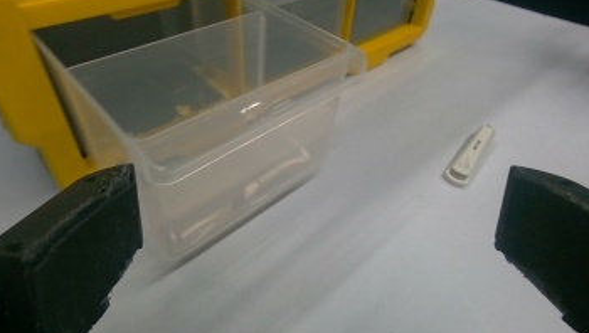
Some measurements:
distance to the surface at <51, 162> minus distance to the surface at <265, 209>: -43 millimeters
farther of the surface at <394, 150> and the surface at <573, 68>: the surface at <573, 68>
